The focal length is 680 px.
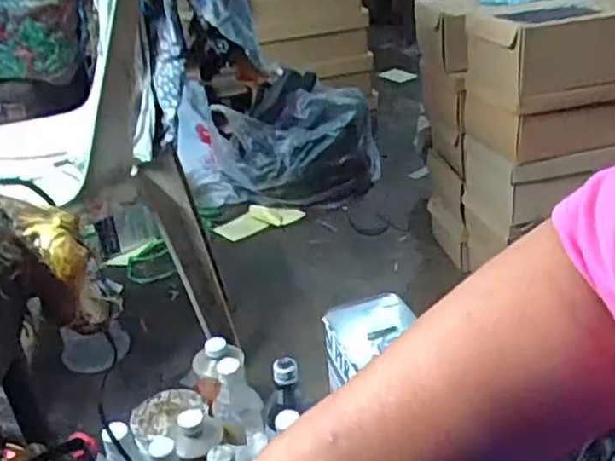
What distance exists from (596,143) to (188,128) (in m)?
0.93

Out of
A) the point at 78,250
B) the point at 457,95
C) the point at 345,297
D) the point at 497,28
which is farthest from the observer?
the point at 345,297

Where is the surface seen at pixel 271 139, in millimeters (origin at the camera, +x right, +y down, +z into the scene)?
(-82, -208, 1549)

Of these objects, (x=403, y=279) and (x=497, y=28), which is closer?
(x=497, y=28)

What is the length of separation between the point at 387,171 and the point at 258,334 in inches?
28.63

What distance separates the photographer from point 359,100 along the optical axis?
1633 mm

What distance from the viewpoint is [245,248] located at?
1.40 m

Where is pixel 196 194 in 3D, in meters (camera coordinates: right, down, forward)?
(-0.264, -0.085, 1.615)

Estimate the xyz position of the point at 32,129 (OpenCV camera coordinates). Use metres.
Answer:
(-0.447, -0.165, 1.104)

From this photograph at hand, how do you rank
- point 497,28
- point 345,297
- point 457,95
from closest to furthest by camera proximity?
point 497,28 < point 457,95 < point 345,297

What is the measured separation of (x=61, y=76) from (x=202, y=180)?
17.64 inches

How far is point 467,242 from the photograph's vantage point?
128.2 centimetres

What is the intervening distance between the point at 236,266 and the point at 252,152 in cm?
33.6

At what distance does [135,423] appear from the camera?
93.7 cm

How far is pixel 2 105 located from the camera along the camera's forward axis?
1.63 m

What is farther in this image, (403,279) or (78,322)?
(403,279)

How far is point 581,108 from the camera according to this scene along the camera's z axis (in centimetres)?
103.4

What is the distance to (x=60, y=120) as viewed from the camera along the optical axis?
1113mm

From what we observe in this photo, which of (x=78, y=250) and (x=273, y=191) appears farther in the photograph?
(x=273, y=191)

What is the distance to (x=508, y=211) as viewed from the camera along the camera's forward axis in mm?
1093

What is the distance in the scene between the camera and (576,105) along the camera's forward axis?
102.9 centimetres

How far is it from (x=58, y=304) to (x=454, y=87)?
0.85 meters

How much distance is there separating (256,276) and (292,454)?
1.02 m
